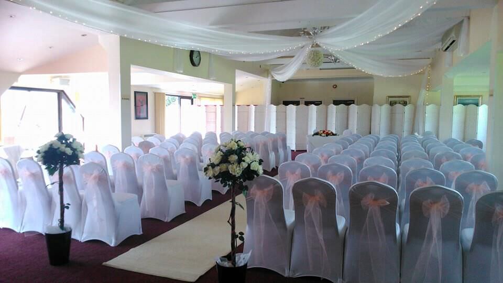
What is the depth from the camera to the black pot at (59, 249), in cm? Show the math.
Edges: (60, 231), (60, 266)
Real size across the view ≈ 36.3 cm
Apparent size = 266 − 231 = 35 px
Focal length ≈ 380 px
Distance from the camera = focal length × real size ÷ apparent size = 380 × 36.3 ÷ 35 = 394.1 cm
